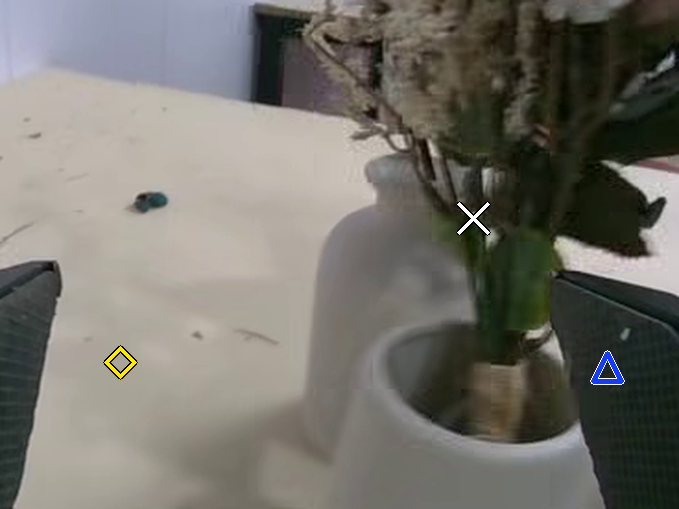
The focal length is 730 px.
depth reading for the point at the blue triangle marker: 9.1 cm
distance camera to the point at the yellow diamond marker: 39.4 cm
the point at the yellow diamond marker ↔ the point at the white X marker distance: 26.5 cm
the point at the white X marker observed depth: 19.0 cm
